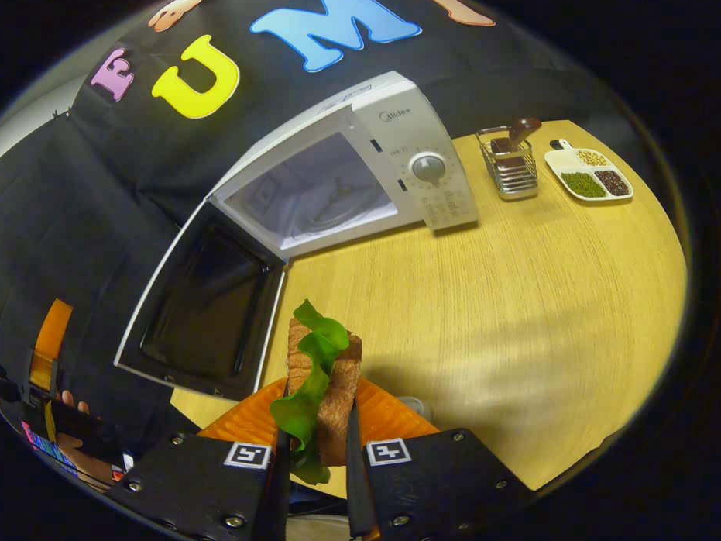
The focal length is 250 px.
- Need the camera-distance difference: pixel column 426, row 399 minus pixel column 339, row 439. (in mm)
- 164 mm.
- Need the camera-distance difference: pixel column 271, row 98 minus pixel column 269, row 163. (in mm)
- 184 mm.
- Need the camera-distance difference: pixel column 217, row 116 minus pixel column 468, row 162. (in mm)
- 73 mm.
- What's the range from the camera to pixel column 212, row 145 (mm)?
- 632 mm.
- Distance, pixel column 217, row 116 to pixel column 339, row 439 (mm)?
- 898 mm.
